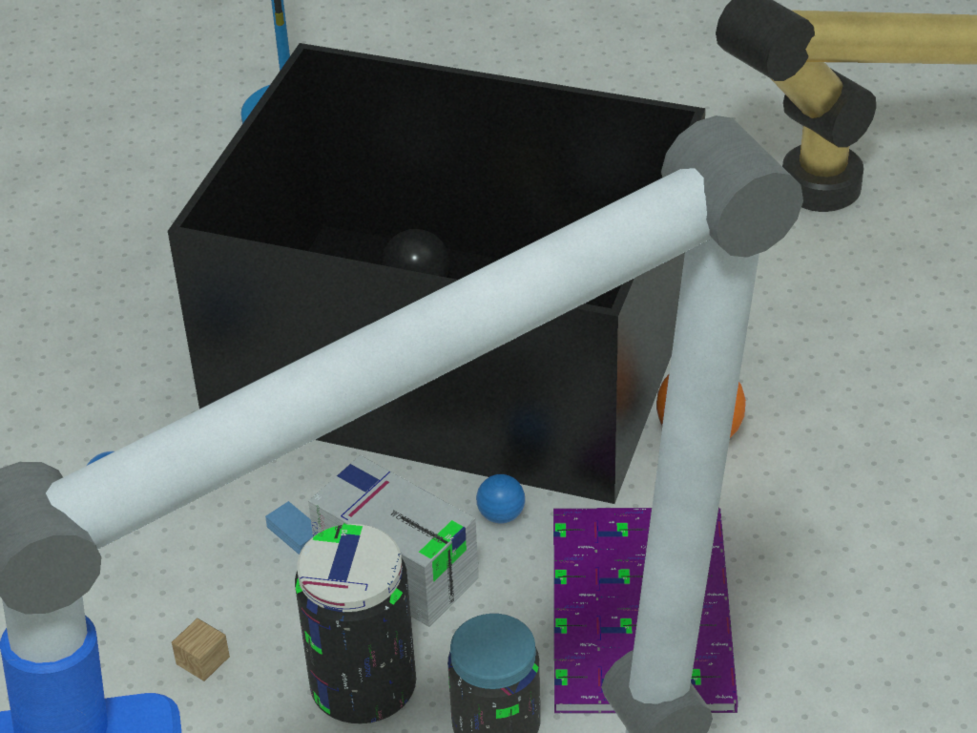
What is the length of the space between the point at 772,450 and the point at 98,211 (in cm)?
76.4

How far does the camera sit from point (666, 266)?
1.767 meters

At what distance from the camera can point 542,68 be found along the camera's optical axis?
224.8cm

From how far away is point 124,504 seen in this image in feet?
3.305

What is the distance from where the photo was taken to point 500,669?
4.883ft

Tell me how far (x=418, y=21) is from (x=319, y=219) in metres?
0.404

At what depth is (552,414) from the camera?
1696mm

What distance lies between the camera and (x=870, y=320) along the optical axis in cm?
191.5

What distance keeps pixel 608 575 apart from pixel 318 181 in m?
0.564

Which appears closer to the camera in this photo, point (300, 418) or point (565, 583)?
point (300, 418)

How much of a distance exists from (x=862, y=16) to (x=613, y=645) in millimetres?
670

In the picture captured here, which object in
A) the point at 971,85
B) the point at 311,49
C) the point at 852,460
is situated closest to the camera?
the point at 852,460

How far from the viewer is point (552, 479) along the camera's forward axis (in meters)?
1.750

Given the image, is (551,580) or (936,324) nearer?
(551,580)

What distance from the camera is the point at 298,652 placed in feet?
5.361

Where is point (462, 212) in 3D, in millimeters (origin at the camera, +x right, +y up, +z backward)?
(-26, 153, -1971)

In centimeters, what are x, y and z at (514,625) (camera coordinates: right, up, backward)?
(2.0, -19.9, -151.9)

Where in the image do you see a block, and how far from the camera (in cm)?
[200, 649], 159.9 cm

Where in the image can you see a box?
[414,527]
